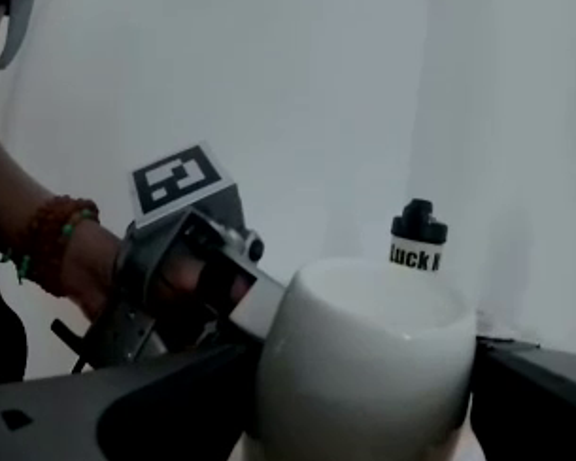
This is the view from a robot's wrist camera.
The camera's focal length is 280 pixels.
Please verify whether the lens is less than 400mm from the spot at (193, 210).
yes

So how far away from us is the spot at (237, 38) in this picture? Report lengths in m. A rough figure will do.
~0.55m

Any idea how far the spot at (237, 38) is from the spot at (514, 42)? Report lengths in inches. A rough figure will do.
~25in

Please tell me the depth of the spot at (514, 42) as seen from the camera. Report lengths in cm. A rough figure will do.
~42cm

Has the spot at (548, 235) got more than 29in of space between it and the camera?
no

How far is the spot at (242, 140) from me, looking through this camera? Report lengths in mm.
~597mm

